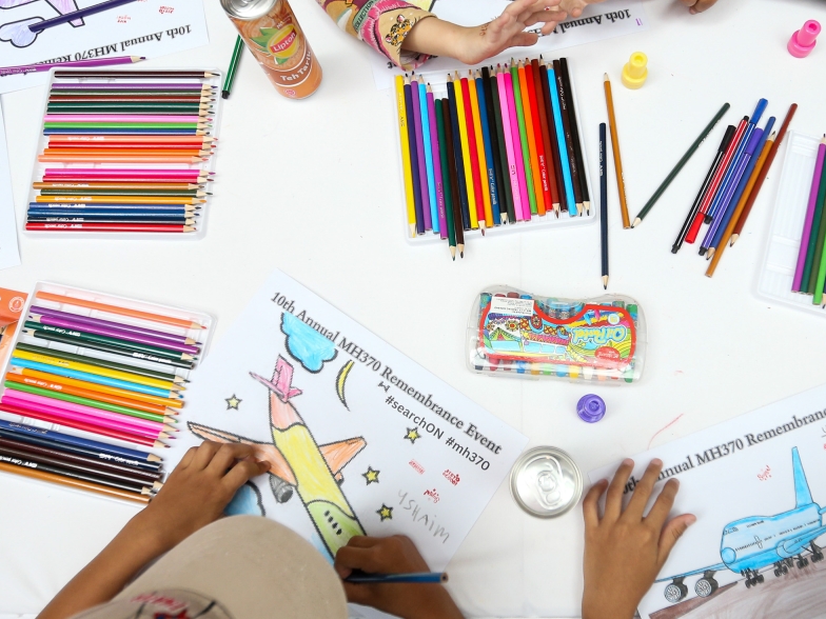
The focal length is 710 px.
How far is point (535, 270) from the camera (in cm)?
74.1
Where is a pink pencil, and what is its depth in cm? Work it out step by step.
Location: (75, 414)
Endpoints: (3, 397), (159, 435)
Size in pixels = sqrt((159 - 3)^2 + (435 - 397)^2) = 161 px
Physical size: about 16.2 cm
Distance = focal length * physical size / size in pixels = 710 * 16.2 / 161 = 71.4 cm
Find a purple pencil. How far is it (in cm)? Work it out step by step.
Location: (119, 334)
Endpoints: (39, 319), (197, 351)
Size in pixels = sqrt((197 - 39)^2 + (351 - 319)^2) = 161 px
Physical size: about 16.6 cm
Distance = focal length * physical size / size in pixels = 710 * 16.6 / 161 = 73.2 cm
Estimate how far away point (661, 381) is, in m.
0.708
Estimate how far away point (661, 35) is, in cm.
81.5
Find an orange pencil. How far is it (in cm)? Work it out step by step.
Location: (118, 310)
Endpoints: (36, 293), (204, 326)
Size in pixels = sqrt((204 - 36)^2 + (326 - 293)^2) = 171 px
Physical size: about 18.0 cm
Distance = focal length * physical size / size in pixels = 710 * 18.0 / 171 = 74.7 cm
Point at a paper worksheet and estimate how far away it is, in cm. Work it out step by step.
Location: (346, 430)
Endpoints: (213, 354), (485, 505)
Size in pixels = sqrt((485 - 213)^2 + (505 - 354)^2) = 311 px
Physical size: about 30.9 cm
Distance = focal length * physical size / size in pixels = 710 * 30.9 / 311 = 70.5 cm
